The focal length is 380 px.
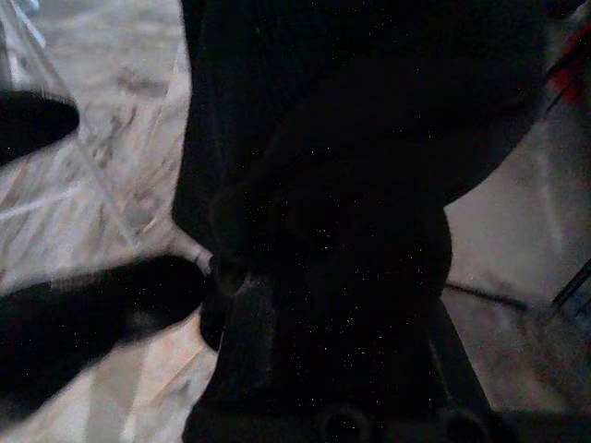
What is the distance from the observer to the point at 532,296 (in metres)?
0.75

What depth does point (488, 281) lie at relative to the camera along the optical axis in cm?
76.4

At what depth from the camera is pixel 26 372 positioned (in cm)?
7.3

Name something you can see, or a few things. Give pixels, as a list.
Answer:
- black cloth [351, 185]

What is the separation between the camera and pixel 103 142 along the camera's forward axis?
93.3 centimetres

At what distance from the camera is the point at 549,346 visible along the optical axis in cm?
70.3

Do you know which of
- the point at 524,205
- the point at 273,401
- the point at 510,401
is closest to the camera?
the point at 273,401

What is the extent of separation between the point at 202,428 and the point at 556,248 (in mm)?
944

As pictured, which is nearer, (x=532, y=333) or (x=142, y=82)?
(x=532, y=333)

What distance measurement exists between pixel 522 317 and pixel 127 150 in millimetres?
946

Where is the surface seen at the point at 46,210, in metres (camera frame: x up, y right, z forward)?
(0.011, -0.554, 0.836)

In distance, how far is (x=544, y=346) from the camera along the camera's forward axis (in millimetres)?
702

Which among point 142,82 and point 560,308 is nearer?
point 560,308

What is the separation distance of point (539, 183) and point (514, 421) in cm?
100.4

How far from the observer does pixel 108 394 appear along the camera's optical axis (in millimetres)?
642

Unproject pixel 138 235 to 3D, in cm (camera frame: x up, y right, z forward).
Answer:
(-4.3, -33.6, 80.8)

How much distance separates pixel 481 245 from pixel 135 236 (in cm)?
74.4

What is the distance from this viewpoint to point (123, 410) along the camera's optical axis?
631 mm
